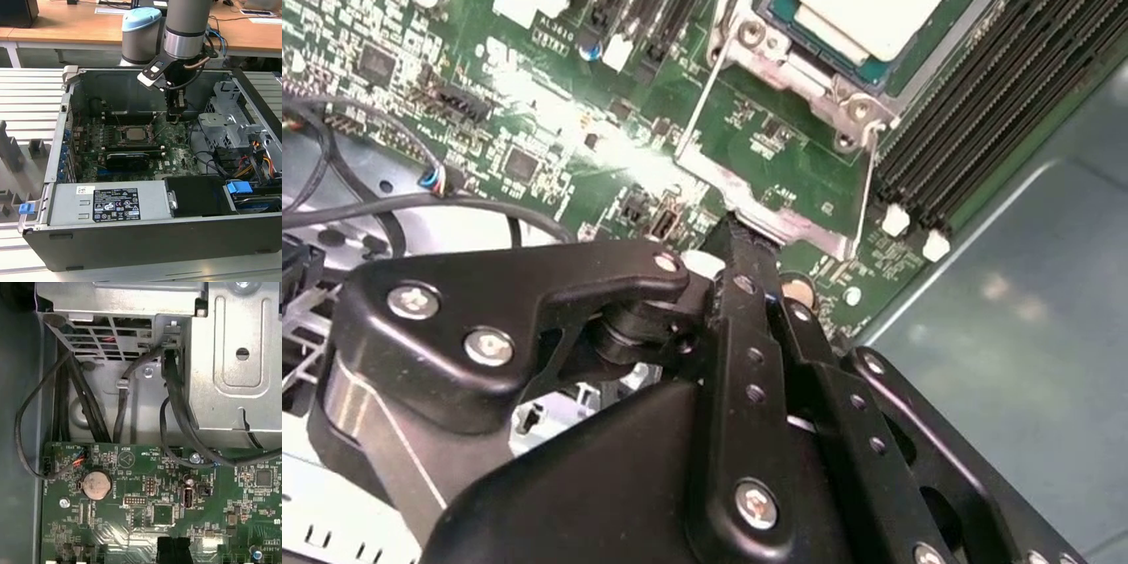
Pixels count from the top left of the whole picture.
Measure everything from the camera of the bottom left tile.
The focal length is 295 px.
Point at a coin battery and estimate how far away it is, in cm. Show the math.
Pixel: (97, 485)
Endpoints: (86, 495), (107, 474)
Size in pixels = √((107 − 86)² + (495 − 474)²) = 30 px
Actual size ≈ 2.2 cm
Distance = focal length × actual size ÷ size in pixels = 295 × 2.2 ÷ 30 = 21.6 cm
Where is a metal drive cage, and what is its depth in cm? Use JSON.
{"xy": [239, 351], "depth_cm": 13.8}
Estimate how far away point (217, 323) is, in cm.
13.5
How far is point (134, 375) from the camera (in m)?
0.23
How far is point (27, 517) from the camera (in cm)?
19.5
